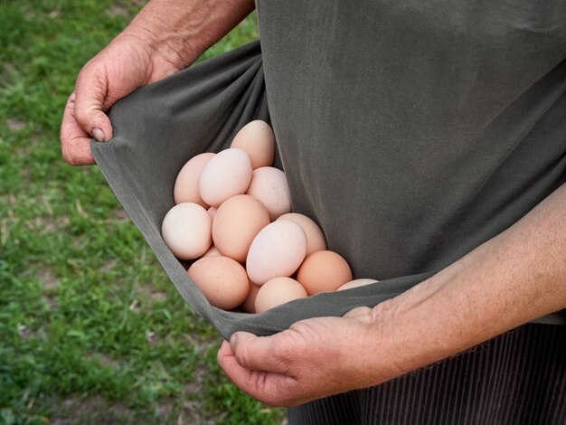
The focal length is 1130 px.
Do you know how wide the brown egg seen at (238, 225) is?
about 0.051 m

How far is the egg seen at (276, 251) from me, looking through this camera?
about 0.871 m

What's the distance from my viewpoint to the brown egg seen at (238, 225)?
about 0.895 m

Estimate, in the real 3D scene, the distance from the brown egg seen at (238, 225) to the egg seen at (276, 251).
about 0.043 m

